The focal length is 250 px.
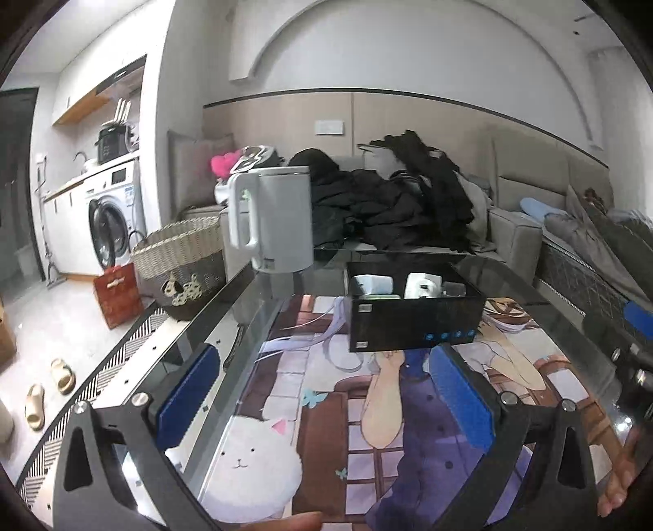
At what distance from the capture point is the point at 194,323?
34.0cm

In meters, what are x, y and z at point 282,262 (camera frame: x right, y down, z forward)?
(-0.088, -0.018, 0.515)

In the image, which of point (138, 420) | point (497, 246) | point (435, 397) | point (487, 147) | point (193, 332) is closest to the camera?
point (138, 420)

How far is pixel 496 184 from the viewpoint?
1.201 m

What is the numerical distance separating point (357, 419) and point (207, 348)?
0.165m

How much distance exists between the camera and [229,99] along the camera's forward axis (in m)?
1.312

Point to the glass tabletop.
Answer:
(261, 294)

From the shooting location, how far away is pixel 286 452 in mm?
164

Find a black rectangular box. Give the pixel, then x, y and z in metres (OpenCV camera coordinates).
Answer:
[412, 325], at (0.101, 0.062, 0.270)

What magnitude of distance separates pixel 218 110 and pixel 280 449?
6.052ft

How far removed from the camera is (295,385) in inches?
9.38

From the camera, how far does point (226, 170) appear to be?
3.897 ft

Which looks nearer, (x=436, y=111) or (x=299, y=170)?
(x=299, y=170)

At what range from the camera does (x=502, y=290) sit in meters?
0.428

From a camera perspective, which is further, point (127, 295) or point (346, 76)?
point (346, 76)

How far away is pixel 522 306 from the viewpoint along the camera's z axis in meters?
0.361

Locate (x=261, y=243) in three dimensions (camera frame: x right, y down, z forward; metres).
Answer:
(-0.129, -0.057, 0.504)

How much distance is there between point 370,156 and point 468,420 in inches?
49.81

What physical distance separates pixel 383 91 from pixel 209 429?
1.717 m
